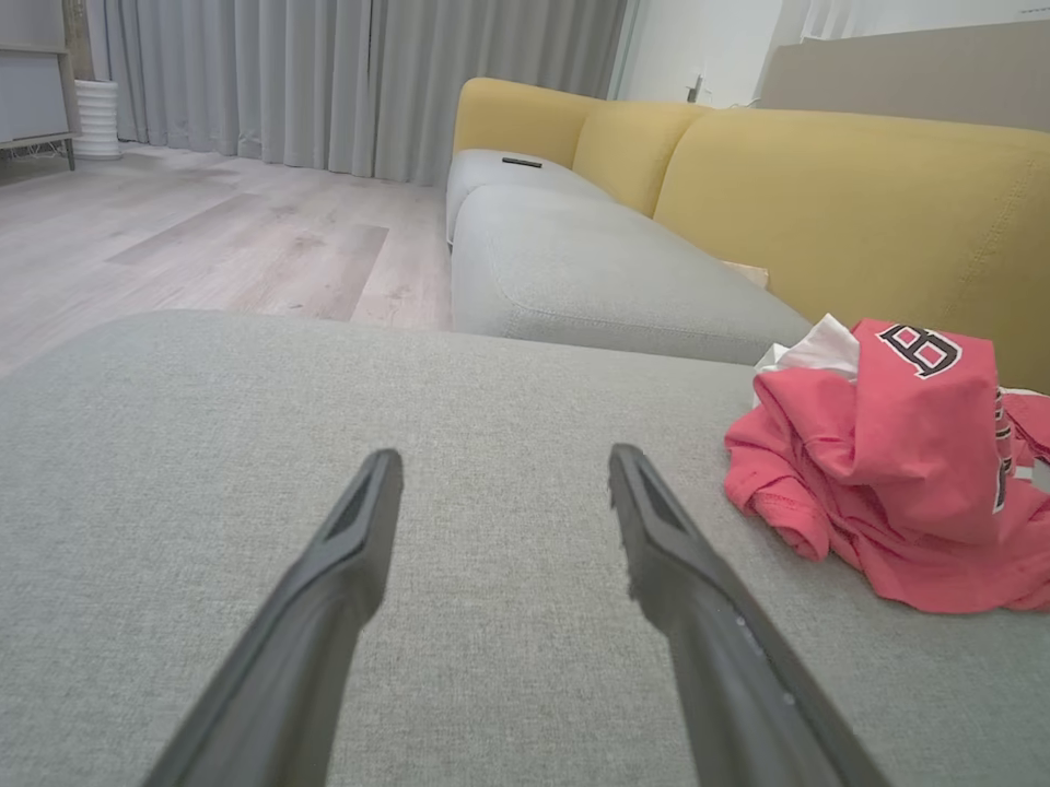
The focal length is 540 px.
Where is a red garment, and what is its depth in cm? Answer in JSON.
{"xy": [870, 460], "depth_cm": 24.8}
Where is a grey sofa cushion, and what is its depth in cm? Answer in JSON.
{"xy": [573, 274], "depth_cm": 80.3}
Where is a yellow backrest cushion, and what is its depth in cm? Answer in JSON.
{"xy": [957, 227], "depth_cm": 70.0}
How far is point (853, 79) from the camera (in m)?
1.329
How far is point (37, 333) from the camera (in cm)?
110.0
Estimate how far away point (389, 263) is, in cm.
192.4
